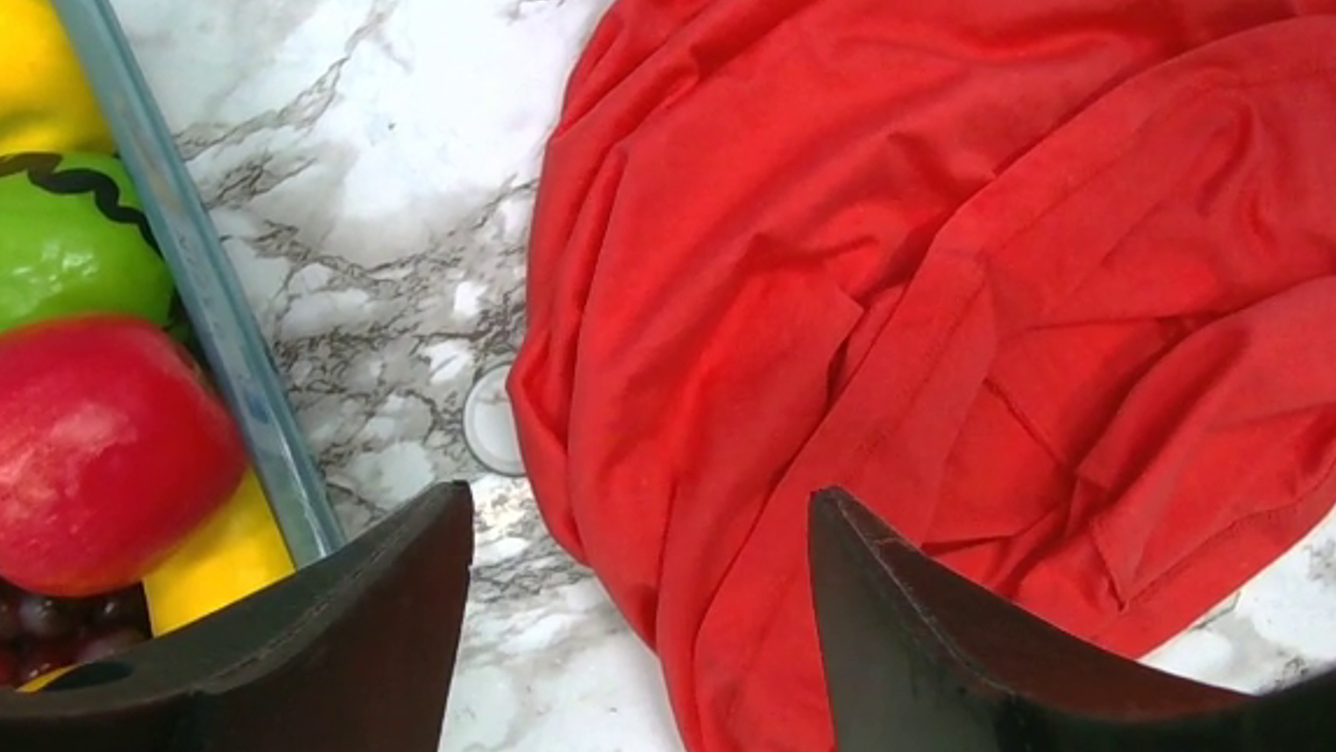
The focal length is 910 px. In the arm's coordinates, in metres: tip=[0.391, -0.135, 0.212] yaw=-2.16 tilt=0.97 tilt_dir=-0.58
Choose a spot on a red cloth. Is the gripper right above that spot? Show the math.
Red cloth: pixel (978, 192)
Going straight down, the gripper lands at: (669, 490)
Gap right in the image ≈ 0.109 m
Gap up in the image ≈ 0.104 m
Image right, in the arm's axes = (cos(yaw), sin(yaw)) = (cos(-2.16), sin(-2.16)) = (-0.556, -0.831)
Image up, in the arm's axes = (-sin(yaw), cos(yaw)) = (0.831, -0.556)
Move = gap right × image right + gap up × image up = 0.109 × (-0.556, -0.831) + 0.104 × (0.831, -0.556) = (0.026, -0.148) m
New position = tip + move = (0.391, -0.135) + (0.026, -0.148) = (0.417, -0.283) m
Distance to move = √(0.026² + (-0.148)²) = 0.150 m
Lined up (within 0.02 m)? 0.150 ≥ 0.02, so no
